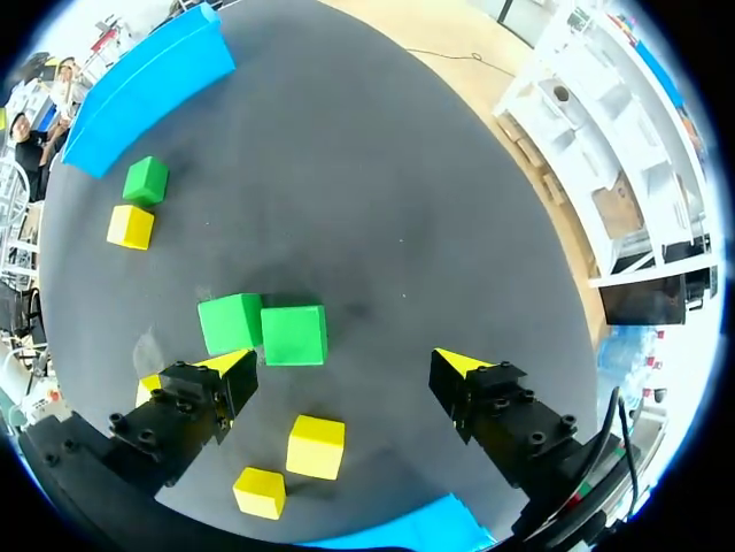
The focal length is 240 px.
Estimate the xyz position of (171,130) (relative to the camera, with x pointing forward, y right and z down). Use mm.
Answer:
(161, -181, -137)

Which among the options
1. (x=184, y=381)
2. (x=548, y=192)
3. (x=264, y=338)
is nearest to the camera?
(x=184, y=381)

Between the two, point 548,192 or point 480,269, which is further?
point 548,192

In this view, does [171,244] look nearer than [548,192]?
Yes

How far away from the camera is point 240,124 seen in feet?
0.516

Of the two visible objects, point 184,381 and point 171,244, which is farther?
point 171,244

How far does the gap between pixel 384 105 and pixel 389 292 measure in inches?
5.56

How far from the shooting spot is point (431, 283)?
0.139m

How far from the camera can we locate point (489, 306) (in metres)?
0.136

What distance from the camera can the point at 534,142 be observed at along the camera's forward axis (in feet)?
2.818

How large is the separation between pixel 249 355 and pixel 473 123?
0.723 ft

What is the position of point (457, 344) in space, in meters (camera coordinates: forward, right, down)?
(0.134, 0.064, 0.047)

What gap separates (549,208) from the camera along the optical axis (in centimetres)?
87.3

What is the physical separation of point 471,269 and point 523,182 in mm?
90

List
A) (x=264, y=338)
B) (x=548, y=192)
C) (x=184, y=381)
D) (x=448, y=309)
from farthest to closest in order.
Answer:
(x=548, y=192) → (x=448, y=309) → (x=264, y=338) → (x=184, y=381)

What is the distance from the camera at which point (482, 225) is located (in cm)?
14.3

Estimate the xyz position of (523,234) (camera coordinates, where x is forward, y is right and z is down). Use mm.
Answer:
(142, 121, -25)

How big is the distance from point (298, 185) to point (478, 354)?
0.521 ft

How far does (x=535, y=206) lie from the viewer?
144mm

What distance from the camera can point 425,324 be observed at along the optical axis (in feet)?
0.447

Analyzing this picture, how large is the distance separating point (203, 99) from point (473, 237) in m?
0.274

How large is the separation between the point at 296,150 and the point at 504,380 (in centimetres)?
17.3

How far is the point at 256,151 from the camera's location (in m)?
0.153
